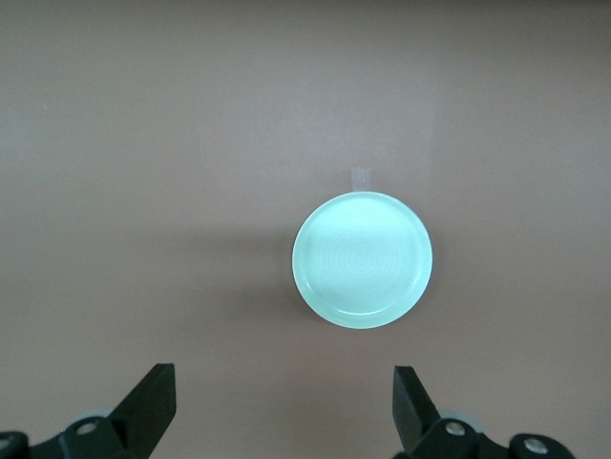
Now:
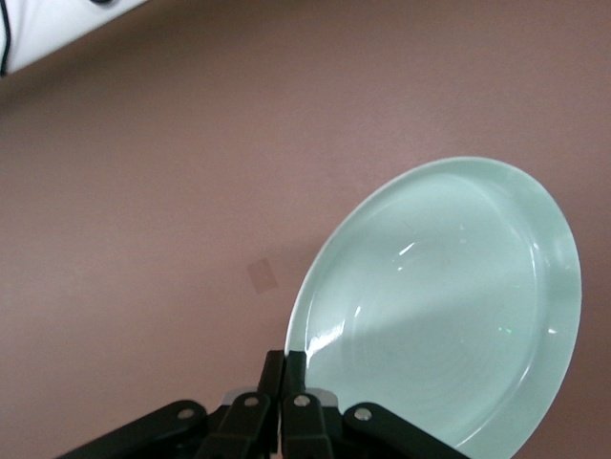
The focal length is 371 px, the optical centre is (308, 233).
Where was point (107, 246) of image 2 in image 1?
[241, 116]
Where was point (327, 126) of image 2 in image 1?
[443, 90]
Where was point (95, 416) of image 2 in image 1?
[179, 249]
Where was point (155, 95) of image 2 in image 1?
[325, 16]
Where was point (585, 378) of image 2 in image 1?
[530, 287]
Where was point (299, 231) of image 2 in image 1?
[398, 153]
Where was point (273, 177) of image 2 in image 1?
[394, 110]
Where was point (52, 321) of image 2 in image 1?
[163, 162]
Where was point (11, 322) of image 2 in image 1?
[120, 153]
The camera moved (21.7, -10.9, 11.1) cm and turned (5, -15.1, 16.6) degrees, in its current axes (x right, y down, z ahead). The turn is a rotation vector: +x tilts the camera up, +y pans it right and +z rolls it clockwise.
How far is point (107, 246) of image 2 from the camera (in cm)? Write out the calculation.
Same point in image 1: (241, 116)
Lens distortion: small
With the camera's turn undone = (241, 116) rotated by (-5, 15.1, -16.6) degrees = (314, 162)
Shift in x = 314 - 107 = 207 px
Pixels from centre = 314 - 308 = 6 px
Depth = (focal length · move right - pixels from centre · move ahead) / shift = (371 · 21.7 - 6 · 11.1) / 207 = (8050.7 - 66.6) / 207 = 7984.1 / 207 = 38.6 cm
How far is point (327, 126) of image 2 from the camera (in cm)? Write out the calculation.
Same point in image 1: (443, 90)
Lens distortion: small
With the camera's turn undone = (443, 90) rotated by (-5, 15.1, -16.6) degrees = (510, 61)
Shift in x = 510 - 327 = 183 px
Pixels from centre = 510 - 308 = 202 px
Depth = (focal length · move right - pixels from centre · move ahead) / shift = (371 · 21.7 - 202 · 11.1) / 183 = (8050.7 - 2242.2) / 183 = 5808.5 / 183 = 31.7 cm
